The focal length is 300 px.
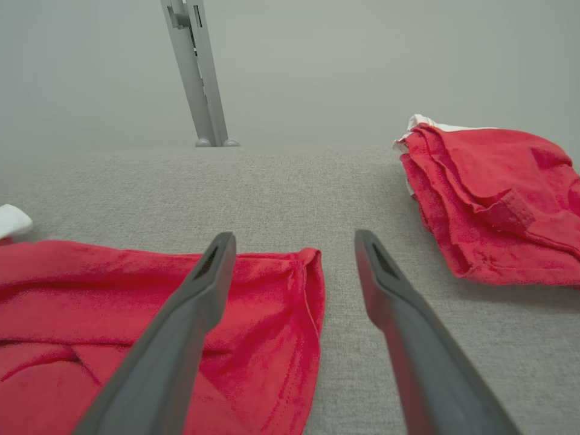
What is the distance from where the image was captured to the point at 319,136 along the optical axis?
66.8cm

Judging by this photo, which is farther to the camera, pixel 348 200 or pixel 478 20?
pixel 478 20

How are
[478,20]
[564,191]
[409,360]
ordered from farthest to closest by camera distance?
[478,20]
[564,191]
[409,360]

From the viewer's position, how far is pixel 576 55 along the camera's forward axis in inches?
20.94

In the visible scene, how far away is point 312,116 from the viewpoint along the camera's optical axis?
2.099 feet

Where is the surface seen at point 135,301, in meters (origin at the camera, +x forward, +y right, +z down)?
(0.153, -0.081, 0.044)

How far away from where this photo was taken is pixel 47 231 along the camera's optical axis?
0.25 m

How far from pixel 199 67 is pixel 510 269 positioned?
0.63m

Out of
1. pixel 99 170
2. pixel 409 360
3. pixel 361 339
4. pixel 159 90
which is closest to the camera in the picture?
pixel 409 360

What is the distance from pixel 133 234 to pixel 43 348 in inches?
4.76

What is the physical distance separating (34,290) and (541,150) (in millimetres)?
364

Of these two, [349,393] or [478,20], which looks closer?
[349,393]

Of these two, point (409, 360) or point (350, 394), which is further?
point (350, 394)

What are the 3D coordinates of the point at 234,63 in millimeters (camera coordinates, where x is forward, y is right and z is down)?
(584, -111, -304)

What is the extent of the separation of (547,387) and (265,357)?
14.6 centimetres

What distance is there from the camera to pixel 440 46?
1.772 ft

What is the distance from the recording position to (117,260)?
0.15 m

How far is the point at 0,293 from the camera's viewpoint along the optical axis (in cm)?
14.2

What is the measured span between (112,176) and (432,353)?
355 millimetres

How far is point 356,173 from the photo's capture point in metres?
0.31

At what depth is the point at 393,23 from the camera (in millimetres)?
524

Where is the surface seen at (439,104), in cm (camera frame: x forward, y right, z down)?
(60.7, 30.3, -22.8)

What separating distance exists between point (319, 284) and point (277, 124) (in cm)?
53.4
